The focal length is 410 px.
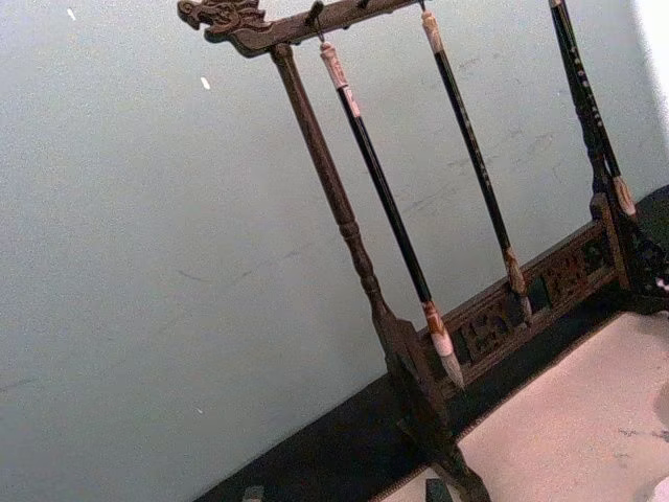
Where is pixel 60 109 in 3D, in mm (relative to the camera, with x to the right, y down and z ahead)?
(-218, -107, 321)

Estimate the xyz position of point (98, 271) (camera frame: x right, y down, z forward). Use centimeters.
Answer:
(-20.4, 2.3, 35.2)

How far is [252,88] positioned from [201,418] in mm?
322

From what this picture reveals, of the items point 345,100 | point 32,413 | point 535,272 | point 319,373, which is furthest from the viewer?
point 319,373

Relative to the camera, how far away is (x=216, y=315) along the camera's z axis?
395 millimetres

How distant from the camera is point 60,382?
35.7cm

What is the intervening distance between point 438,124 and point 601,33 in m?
0.256

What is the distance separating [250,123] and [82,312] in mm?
221

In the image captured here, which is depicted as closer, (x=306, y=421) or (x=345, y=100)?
(x=345, y=100)

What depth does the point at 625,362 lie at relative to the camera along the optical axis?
28.5cm

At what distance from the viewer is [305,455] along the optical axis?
1.050 feet

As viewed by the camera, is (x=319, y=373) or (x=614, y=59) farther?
(x=614, y=59)

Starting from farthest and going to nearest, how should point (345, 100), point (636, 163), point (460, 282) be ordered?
point (636, 163) → point (460, 282) → point (345, 100)

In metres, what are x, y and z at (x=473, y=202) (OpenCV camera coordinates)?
(0.158, -0.049, 0.474)

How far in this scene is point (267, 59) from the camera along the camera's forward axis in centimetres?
37.0

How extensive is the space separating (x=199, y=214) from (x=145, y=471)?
25.7cm

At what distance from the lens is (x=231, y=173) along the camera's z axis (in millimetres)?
376

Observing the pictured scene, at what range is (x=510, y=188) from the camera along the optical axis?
0.489 m

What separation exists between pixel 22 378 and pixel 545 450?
1.335ft

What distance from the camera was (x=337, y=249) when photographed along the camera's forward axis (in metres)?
0.426

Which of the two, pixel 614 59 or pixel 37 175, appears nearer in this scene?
pixel 37 175

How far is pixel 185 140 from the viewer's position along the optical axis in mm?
358

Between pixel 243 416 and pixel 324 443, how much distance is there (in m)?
0.137
